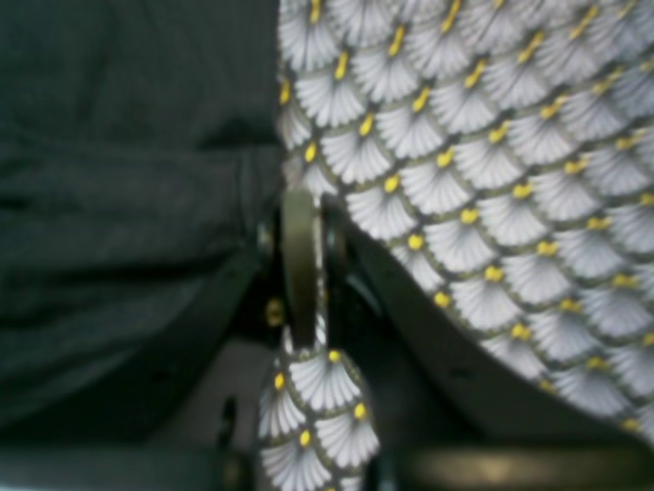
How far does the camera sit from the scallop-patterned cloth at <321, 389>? 17.1 cm
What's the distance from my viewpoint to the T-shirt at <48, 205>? 15.9 cm
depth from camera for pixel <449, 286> 17.5 cm
